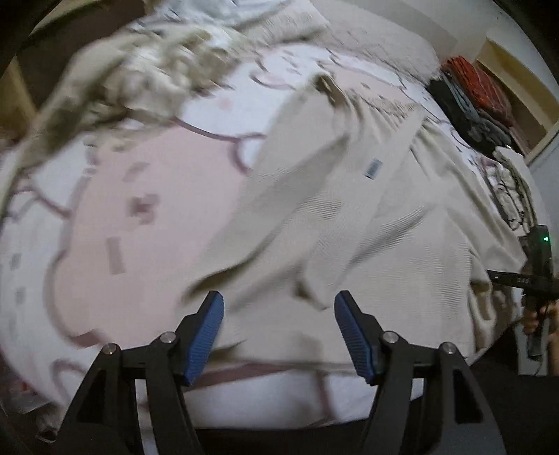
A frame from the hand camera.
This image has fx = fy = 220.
**How far off is the surface at <382, 215> from whoever took this picture in inches?**
7.6 inches

**Estimate, in the real 3D scene, the distance from the surface at <226, 289> to the surface at <308, 328>. (Unit: inches)**
2.5 inches

**Give the depth of the surface at <120, 325> relative to the camera. (Unit: inches)**
4.5 inches

**What's the 3D distance the surface at <382, 215> to the surface at <327, 419> in inches?**
7.5 inches

**distance from the surface at <120, 325> to the surface at <399, 125> in inches?**
17.1 inches

**Is the surface at <399, 125> farther from the camera than the surface at <308, 328>, or is it the other way around?**
The surface at <399, 125>

**Which would the camera see as farther away: the surface at <226, 289> or the surface at <207, 98>?**
The surface at <207, 98>

